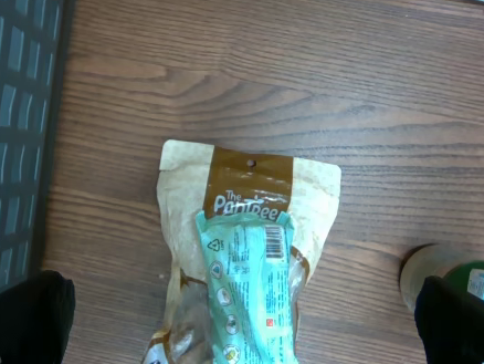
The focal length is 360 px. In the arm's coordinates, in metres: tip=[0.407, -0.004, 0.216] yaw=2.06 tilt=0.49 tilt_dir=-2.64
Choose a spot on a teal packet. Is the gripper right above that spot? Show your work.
Teal packet: pixel (245, 241)
Spot straight below the gripper: (240, 218)
Offset right in the picture ~ 0.004 m
Offset up in the picture ~ -0.016 m
Picture right, in the arm's axes = (cos(yaw), sin(yaw)) = (cos(2.06), sin(2.06)) = (-0.470, 0.883)
Picture up, in the arm's axes = (-sin(yaw), cos(yaw)) = (-0.883, -0.470)
Move = offset right * picture right + offset up * picture up = 0.004 * (-0.470, 0.883) + (-0.016) * (-0.883, -0.470) = (0.012, 0.011) m
New position = tip + move = (0.407, -0.004) + (0.012, 0.011) = (0.419, 0.007) m
Distance to move = sqrt(0.012**2 + 0.011**2) = 0.016 m
Lined up (within 0.02 m)? 0.016 < 0.02, so yes
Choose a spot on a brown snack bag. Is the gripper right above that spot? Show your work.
Brown snack bag: pixel (219, 180)
Spot straight below the gripper: (240, 218)
Offset right in the picture ~ -0.018 m
Offset up in the picture ~ 0.029 m
Picture right, in the arm's axes = (cos(yaw), sin(yaw)) = (cos(2.06), sin(2.06)) = (-0.470, 0.883)
Picture up, in the arm's axes = (-sin(yaw), cos(yaw)) = (-0.883, -0.470)
Move = offset right * picture right + offset up * picture up = -0.018 * (-0.470, 0.883) + 0.029 * (-0.883, -0.470) = (-0.017, -0.030) m
New position = tip + move = (0.407, -0.004) + (-0.017, -0.030) = (0.390, -0.034) m
Distance to move = sqrt((-0.017)**2 + (-0.030)**2) = 0.034 m
Lined up (within 0.02 m)? 0.034 >= 0.02, so no
